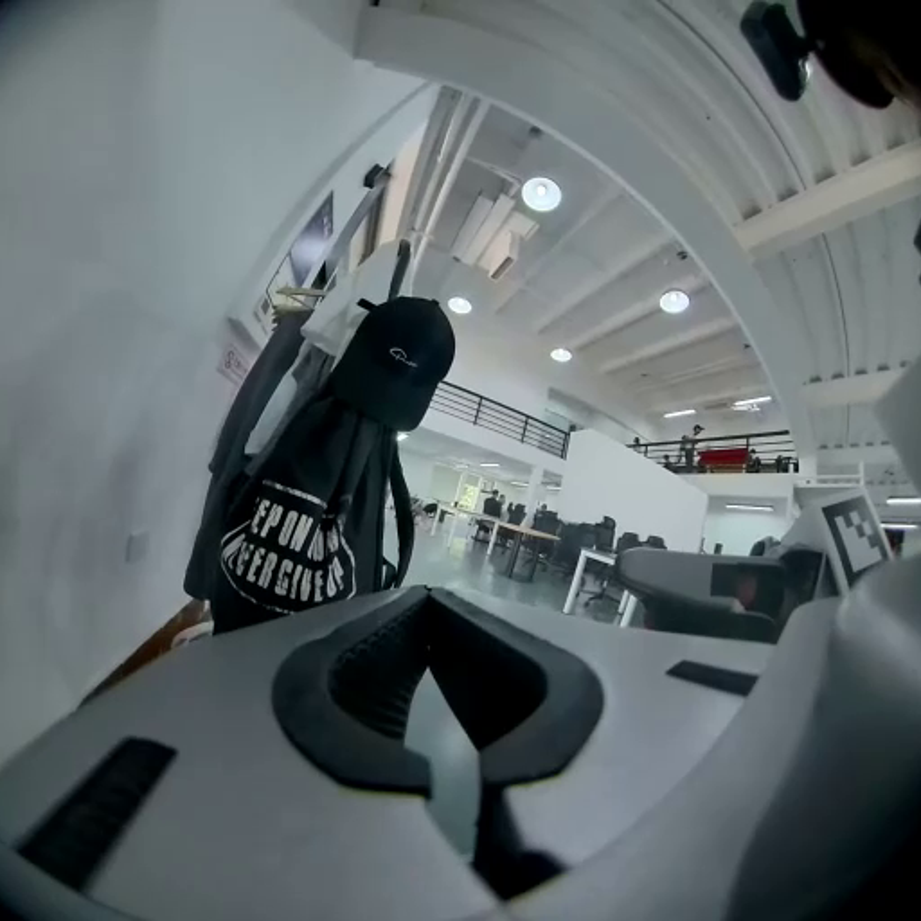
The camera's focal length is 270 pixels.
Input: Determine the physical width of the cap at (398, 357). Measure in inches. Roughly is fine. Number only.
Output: 6
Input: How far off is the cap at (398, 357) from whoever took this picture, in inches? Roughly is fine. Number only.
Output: 16
